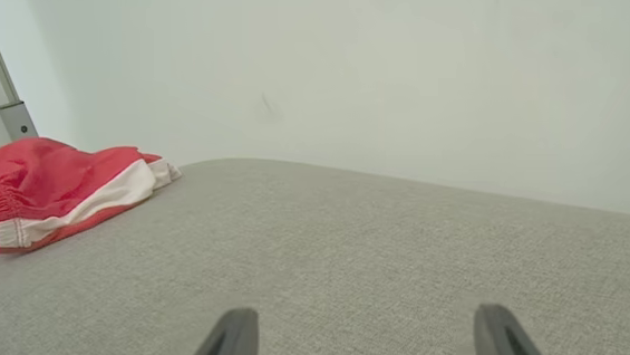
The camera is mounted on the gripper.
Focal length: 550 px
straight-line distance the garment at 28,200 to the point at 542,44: 42.7 centimetres
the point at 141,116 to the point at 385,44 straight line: 49.8 centimetres
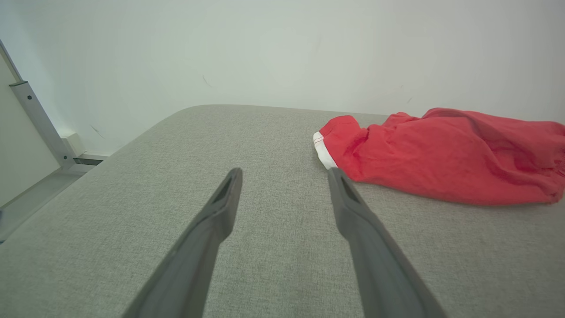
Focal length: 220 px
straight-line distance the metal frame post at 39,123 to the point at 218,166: 79.8 centimetres
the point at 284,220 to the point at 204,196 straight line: 10.0 centimetres
